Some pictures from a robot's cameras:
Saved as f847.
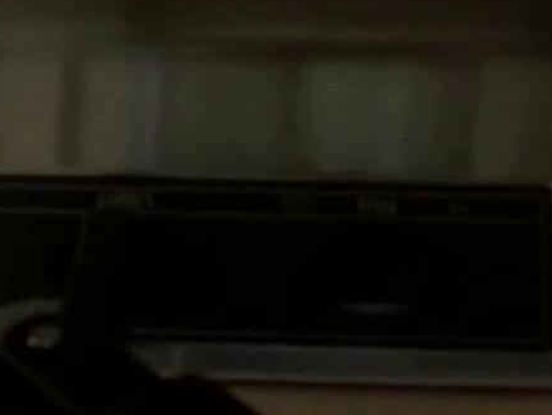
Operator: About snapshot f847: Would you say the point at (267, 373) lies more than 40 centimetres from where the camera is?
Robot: no
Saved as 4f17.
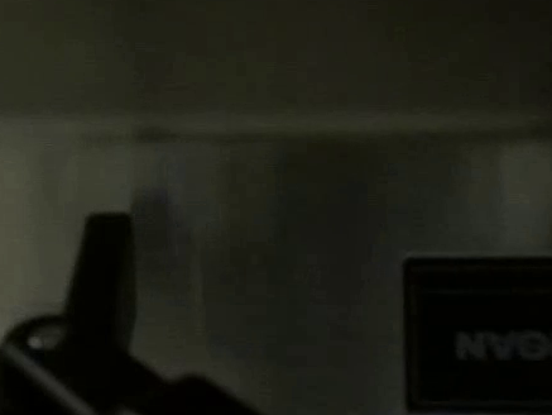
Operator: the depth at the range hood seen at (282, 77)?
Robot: about 17 centimetres
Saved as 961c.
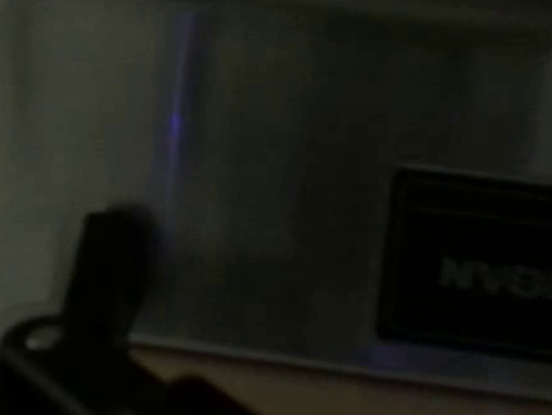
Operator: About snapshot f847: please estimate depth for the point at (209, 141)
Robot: about 17 centimetres
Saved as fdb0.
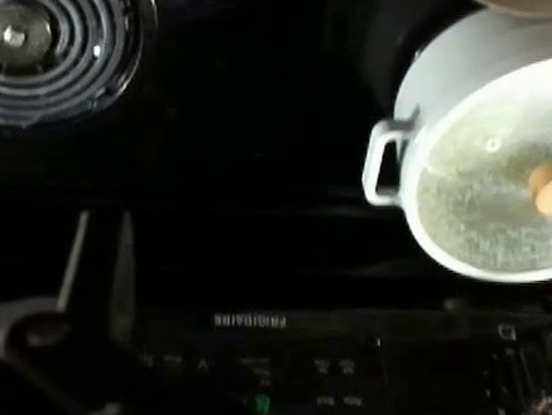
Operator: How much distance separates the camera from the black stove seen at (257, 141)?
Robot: about 89 centimetres
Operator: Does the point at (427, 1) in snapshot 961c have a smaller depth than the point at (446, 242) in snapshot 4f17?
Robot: yes
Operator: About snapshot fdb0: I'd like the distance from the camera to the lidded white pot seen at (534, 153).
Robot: about 80 centimetres
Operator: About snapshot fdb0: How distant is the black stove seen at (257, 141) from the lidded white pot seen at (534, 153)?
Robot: about 25 centimetres
